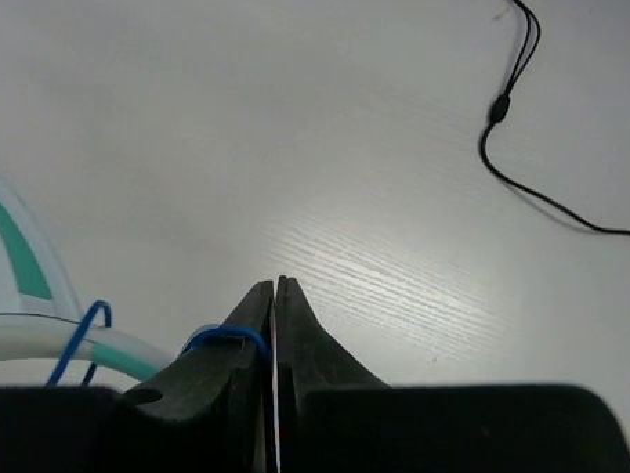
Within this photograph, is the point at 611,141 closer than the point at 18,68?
No

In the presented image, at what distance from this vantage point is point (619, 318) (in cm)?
36.7

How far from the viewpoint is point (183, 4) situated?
37.5 cm

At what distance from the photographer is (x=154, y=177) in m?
0.339

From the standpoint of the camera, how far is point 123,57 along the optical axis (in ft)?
1.171

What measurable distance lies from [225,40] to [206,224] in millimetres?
134

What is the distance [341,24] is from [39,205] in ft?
0.788

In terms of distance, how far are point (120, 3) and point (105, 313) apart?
0.214 m

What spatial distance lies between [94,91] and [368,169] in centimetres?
18.6

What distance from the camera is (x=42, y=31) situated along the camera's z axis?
35.2 centimetres

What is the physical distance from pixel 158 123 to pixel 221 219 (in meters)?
0.076

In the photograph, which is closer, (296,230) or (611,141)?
(296,230)

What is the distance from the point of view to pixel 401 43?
39.6 cm

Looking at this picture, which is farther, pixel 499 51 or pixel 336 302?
pixel 499 51

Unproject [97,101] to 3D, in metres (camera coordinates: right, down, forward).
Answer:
(-0.141, -0.087, 0.346)

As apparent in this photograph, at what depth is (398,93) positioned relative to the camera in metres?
0.385

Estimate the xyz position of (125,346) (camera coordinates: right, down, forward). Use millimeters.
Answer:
(-54, 31, 153)

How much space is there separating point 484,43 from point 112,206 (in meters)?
0.292

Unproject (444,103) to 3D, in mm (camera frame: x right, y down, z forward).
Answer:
(91, -95, 389)

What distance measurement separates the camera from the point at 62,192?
0.327 meters

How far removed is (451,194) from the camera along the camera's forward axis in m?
0.370
